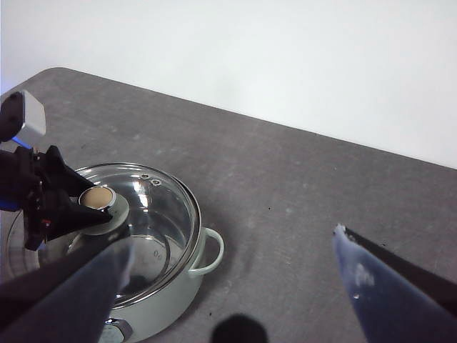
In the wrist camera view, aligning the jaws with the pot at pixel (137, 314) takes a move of 12 cm left and 23 cm down.
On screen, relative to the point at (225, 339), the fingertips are higher.
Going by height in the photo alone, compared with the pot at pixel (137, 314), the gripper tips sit higher.
